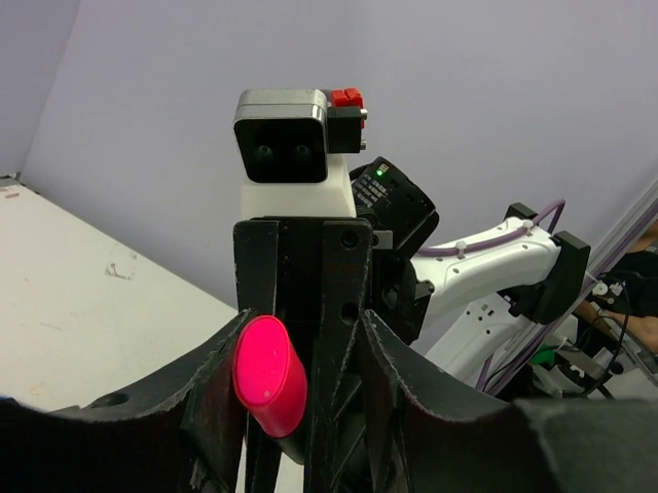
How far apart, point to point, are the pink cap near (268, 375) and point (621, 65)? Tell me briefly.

Close to 81.9 cm.

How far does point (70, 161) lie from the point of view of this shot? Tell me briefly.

Roughly 78.7 cm from the viewpoint.

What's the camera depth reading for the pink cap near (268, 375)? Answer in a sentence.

Its depth is about 10.7 cm.

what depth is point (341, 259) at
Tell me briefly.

About 18.0 cm.

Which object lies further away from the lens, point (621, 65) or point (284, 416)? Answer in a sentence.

Point (621, 65) lies farther out.

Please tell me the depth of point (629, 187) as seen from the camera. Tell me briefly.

Approximately 71.9 cm.

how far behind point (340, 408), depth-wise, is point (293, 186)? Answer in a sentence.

My estimate is 4.5 cm.

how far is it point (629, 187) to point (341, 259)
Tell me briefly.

Around 76.6 cm, point to point.

